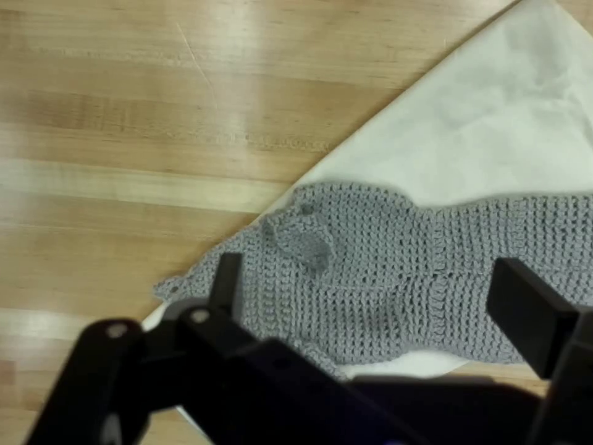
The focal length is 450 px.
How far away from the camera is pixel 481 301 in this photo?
35.8cm

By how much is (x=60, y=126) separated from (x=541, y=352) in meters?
0.338

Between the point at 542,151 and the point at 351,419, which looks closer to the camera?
the point at 351,419

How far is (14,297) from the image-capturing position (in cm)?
37.8

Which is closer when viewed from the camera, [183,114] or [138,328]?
[138,328]

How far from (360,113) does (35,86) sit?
9.38 inches

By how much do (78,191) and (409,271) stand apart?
0.873ft

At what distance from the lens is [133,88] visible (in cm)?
32.8

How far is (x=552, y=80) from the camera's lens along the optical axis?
0.324 metres

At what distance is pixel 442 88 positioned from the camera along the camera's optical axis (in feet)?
1.064

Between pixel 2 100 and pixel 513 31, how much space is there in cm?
36.5

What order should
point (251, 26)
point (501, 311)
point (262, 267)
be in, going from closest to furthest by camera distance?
point (501, 311), point (251, 26), point (262, 267)

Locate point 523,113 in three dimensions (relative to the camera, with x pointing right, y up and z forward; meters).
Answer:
(0.165, 0.080, 0.334)

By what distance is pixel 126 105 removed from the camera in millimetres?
332

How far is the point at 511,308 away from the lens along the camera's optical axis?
14.8 centimetres

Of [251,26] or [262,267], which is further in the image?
[262,267]

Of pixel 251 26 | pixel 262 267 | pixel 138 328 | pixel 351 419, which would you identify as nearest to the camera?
pixel 351 419

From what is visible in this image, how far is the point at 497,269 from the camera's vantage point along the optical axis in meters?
0.158

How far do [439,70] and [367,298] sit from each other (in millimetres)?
177

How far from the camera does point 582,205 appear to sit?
1.105 feet

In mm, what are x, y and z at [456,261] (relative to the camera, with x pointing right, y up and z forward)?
(124, -30, 354)

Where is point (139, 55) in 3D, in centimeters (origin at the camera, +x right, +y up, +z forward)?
(-11.2, 11.9, 32.2)

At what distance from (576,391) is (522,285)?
0.061 m
